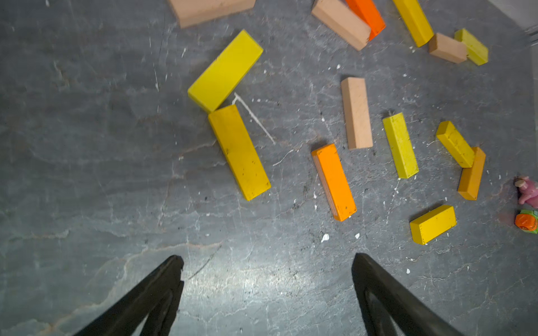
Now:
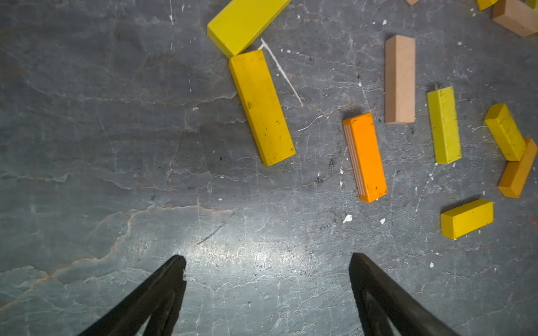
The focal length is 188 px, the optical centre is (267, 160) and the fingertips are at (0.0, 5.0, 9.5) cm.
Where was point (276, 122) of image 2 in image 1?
[251, 162]
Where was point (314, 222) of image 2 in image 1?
[295, 244]
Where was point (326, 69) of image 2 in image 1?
[292, 110]
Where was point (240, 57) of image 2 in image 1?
[217, 113]
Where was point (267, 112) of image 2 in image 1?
[243, 155]
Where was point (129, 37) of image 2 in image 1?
[121, 105]
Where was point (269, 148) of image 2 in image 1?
[247, 185]
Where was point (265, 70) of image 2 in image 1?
[238, 120]
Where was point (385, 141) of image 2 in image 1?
[351, 164]
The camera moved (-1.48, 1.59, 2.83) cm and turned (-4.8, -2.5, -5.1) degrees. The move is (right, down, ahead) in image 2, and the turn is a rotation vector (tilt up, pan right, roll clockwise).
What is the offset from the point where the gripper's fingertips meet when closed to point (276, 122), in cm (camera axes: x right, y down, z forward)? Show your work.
Match in image 1: (251, 162)
Lens distortion: small, but non-square pixels can throw off triangulation
Depth by eye ≈ 16.6 cm
Right of the camera ≈ 0.8 cm
Down from the camera ≈ -3.2 cm
Offset = (right, down, depth) − fingertips = (0.8, -3.2, 16.6) − (0.0, 5.0, 9.5) = (0.8, -8.2, 7.1) cm
Between the fingers? no
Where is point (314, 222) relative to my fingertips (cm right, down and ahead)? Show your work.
Match in image 1: (295, 244)
Lens distortion: small
Without the rotation = (295, 244) rotated by (4.8, 2.5, 5.1) degrees = (296, 229)
Parallax in x = 296 − 314 = -18 px
Pixels from centre = 296 − 267 = 29 px
Depth = (focal length × move right − pixels from centre × move ahead) ÷ parallax = (188 × (-1.48) − 29 × 2.83) ÷ (-18) = (-278.24 − 82.07) ÷ (-18) = -360.31 ÷ (-18) = 20.0 cm
Right of the camera ≈ 5.0 cm
Down from the camera ≈ 6.1 cm
Offset = (right, down, depth) − fingertips = (5.0, 6.1, 20.0) − (0.0, 5.0, 9.5) = (5.0, 1.1, 10.5) cm
Between the fingers? no
